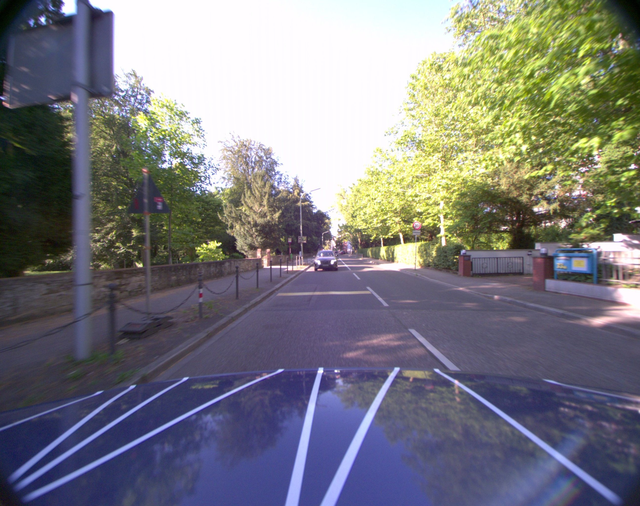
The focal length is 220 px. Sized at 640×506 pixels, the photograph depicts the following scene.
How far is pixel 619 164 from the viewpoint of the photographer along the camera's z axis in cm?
794

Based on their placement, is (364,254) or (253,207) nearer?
(253,207)

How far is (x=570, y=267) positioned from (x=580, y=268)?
1.00 feet

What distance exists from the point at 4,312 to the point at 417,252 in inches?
789

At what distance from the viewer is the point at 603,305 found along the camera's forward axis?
5.87m

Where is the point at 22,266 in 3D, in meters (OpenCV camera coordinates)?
(-8.42, 0.30, 6.34)

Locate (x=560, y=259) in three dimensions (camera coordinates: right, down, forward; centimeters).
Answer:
(761, 12, 714)

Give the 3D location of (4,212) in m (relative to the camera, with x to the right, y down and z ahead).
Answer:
(-8.09, -1.09, 5.75)

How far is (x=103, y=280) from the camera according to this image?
6.09 metres

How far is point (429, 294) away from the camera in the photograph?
809cm

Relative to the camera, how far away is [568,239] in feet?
24.6

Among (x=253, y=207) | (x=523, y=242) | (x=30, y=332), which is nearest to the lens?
(x=30, y=332)

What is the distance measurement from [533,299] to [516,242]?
35.8ft

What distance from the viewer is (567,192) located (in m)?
13.6

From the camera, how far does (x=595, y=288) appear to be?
616 cm

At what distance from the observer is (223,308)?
21.2ft

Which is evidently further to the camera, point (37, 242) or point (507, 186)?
point (507, 186)

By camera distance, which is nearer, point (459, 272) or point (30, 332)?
point (30, 332)

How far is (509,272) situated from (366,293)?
9675 millimetres

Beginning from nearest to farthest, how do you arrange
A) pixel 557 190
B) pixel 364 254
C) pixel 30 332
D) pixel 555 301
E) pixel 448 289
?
pixel 30 332
pixel 555 301
pixel 448 289
pixel 557 190
pixel 364 254

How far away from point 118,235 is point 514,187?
35721 mm

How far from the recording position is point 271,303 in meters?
7.66

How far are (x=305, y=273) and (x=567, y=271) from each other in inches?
537
